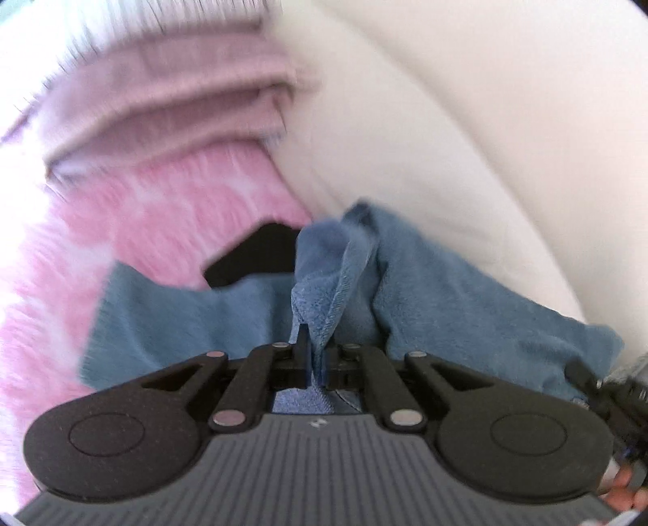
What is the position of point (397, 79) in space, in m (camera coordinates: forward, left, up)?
(0.469, -0.147, 0.338)

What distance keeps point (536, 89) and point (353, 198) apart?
0.44 metres

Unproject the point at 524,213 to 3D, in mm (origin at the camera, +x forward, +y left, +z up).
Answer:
(493, -411, 97)

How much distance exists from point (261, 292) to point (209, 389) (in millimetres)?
299

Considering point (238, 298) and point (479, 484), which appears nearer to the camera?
point (479, 484)

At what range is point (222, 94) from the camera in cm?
44.6

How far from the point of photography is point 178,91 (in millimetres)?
364

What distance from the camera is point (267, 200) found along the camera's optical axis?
1.733ft

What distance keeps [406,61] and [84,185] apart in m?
0.68

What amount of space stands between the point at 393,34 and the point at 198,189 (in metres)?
0.55

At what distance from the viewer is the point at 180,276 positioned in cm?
39.2

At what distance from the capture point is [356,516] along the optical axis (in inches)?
1.36

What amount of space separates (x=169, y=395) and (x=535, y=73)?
2.274 ft

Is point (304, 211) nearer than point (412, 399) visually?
No

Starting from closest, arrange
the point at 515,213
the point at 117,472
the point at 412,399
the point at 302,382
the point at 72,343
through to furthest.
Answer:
the point at 117,472, the point at 412,399, the point at 302,382, the point at 72,343, the point at 515,213

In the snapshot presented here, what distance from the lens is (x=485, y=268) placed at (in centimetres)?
42.3

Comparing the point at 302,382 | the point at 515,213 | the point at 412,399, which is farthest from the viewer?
the point at 515,213

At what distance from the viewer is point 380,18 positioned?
52.7 cm

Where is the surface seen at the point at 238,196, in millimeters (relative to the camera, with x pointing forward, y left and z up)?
(509, 141, 114)

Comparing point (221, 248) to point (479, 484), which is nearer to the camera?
point (479, 484)

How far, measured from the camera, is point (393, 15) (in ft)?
1.66

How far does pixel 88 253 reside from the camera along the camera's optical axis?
1.068 ft

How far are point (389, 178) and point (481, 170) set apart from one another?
165 mm
